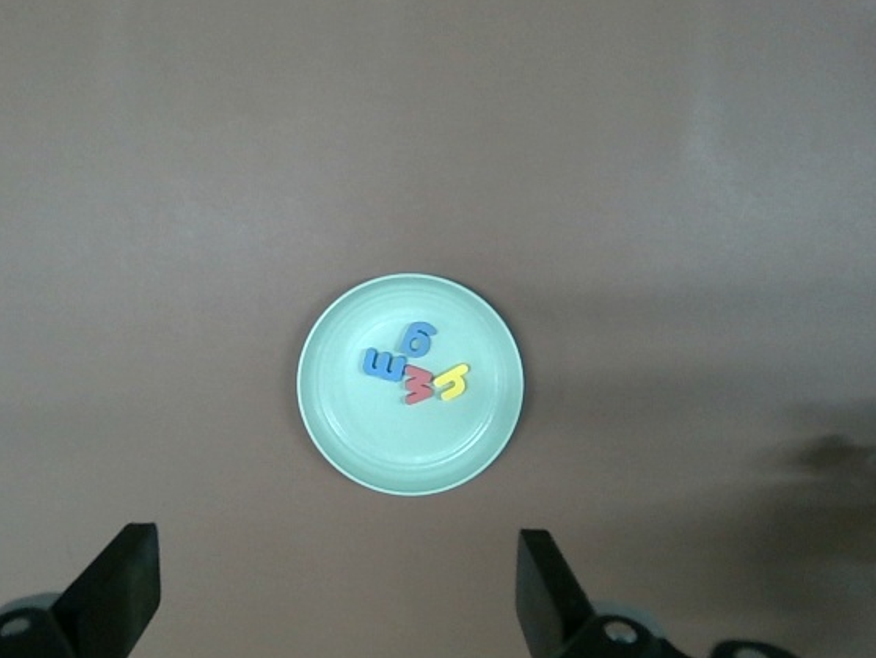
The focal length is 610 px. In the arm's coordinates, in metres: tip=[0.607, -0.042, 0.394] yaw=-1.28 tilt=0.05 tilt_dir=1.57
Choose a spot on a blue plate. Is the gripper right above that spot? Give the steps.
Blue plate: at (365, 360)
Where the gripper would land: (389, 365)
Offset right in the image ≈ -0.023 m
Offset up in the image ≈ 0.005 m
Image right, in the arm's axes = (cos(yaw), sin(yaw)) = (cos(-1.28), sin(-1.28)) = (0.287, -0.958)
Image up, in the arm's axes = (-sin(yaw), cos(yaw)) = (0.958, 0.287)
Move = offset right · image right + offset up · image up = -0.023 · (0.287, -0.958) + 0.005 · (0.958, 0.287) = (-0.002, 0.023) m
Goal = tip + move = (0.607, -0.042) + (-0.002, 0.023) = (0.605, -0.019) m
Distance to move = √((-0.002)² + 0.023²) = 0.023 m
Lined up (within 0.02 m)? 0.023 ≥ 0.02, so no
